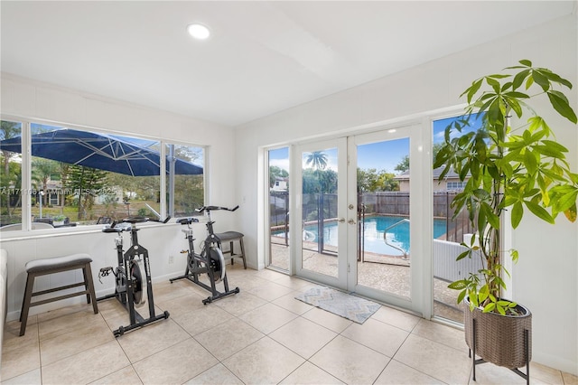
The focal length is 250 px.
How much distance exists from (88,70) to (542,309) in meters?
4.57

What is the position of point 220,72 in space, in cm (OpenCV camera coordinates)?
(-72, -126, 258)

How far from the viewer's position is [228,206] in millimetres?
4633

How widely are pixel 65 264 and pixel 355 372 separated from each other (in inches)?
116

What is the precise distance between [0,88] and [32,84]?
249 mm

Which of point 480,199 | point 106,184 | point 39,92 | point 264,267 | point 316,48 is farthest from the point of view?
point 264,267

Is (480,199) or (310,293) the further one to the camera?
(310,293)

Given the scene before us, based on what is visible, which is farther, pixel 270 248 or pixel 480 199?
pixel 270 248

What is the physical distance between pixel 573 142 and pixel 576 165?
18 cm

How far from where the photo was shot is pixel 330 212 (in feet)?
11.4

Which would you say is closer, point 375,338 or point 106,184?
point 375,338

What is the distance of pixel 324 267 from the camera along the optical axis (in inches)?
142

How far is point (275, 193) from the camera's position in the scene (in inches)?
169

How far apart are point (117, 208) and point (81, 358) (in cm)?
197

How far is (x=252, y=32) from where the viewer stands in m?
1.94

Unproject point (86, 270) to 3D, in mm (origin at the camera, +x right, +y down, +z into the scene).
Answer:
(-2215, 853, 2688)

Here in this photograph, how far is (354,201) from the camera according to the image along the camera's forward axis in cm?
319

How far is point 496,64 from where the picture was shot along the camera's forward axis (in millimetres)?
2080

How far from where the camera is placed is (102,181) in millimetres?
3320

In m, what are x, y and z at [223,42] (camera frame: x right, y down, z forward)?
(-0.55, -1.26, 2.08)

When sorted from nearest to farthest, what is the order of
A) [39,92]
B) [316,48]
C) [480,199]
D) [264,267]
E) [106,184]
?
[480,199], [316,48], [39,92], [106,184], [264,267]

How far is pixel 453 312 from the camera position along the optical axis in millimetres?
2557

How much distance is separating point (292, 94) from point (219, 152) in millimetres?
1928
